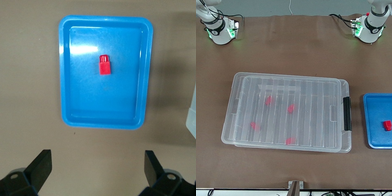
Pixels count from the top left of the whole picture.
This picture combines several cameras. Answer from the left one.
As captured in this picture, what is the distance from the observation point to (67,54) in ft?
1.58

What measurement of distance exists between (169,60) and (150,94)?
0.385 feet

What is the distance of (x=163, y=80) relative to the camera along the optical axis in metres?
0.48

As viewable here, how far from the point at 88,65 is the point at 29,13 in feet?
0.74

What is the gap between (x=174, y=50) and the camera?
46.0cm

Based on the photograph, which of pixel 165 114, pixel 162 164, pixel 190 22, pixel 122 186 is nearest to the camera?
pixel 190 22

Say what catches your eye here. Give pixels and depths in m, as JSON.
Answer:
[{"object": "blue tray", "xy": [66, 81], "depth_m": 0.498}]

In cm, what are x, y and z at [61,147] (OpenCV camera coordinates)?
(-13.0, 18.1, 57.9)

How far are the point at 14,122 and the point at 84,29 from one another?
1.297 ft

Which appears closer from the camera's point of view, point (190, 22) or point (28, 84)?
point (190, 22)

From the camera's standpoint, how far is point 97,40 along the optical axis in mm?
473

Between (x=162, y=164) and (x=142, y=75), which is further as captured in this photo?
(x=162, y=164)

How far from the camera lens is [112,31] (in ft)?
1.52

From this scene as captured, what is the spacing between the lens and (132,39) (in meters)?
0.46

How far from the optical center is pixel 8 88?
53.8 cm

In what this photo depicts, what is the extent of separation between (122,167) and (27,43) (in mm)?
529

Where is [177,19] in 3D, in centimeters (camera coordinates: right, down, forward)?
(22.8, -22.6, 43.8)

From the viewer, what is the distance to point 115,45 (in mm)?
471
